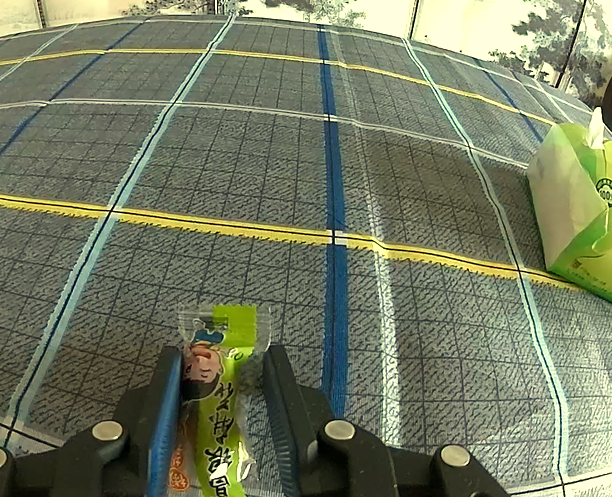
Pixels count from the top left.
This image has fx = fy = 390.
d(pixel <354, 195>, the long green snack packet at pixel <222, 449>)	5.4 in
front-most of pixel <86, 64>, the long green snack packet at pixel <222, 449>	the long green snack packet at pixel <222, 449>
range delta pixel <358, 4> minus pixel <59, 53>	19.6 in
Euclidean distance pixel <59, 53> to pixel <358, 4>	29.2 in
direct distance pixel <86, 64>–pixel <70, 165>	6.7 in
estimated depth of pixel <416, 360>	5.4 in
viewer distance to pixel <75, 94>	9.4 in
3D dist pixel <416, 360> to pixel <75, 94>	11.2 in
